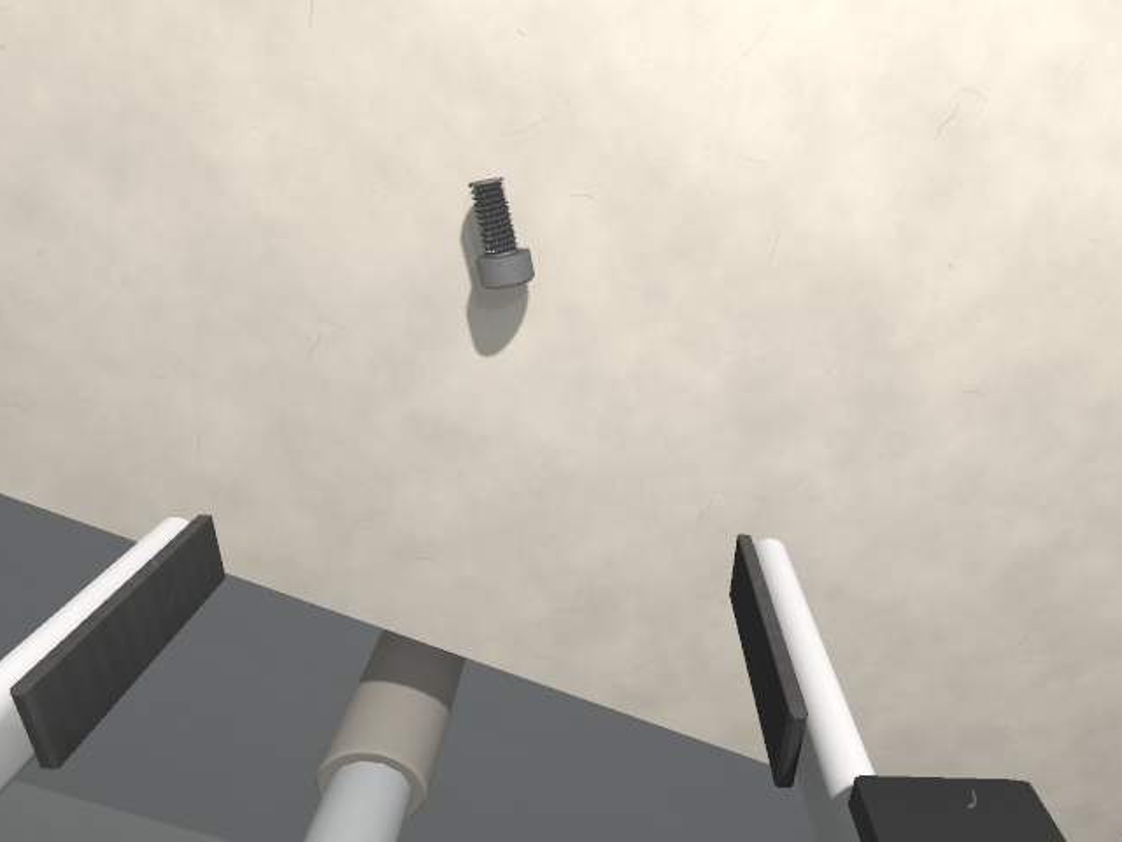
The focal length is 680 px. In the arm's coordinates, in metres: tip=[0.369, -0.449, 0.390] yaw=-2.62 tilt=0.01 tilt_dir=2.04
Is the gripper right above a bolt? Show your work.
Bolt: pixel (500, 239)
Where the gripper would land: (583, 230)
Error right in the image ~ -0.045 m
Error up in the image ~ -0.003 m
Image right, in the arm's axes = (cos(yaw), sin(yaw)) = (cos(-2.62), sin(-2.62)) = (-0.867, -0.498)
Image up, in the arm's axes = (-sin(yaw), cos(yaw)) = (0.498, -0.867)
Move = error right * image right + error up * image up = -0.045 * (-0.867, -0.498) + (-0.003) * (0.498, -0.867) = (0.038, 0.025) m
Goal = tip + move = (0.369, -0.449) + (0.038, 0.025) = (0.407, -0.424) m
Distance to move = sqrt(0.038**2 + 0.025**2) = 0.045 m
Lined up (within 0.02 m)? 0.045 >= 0.02, so no
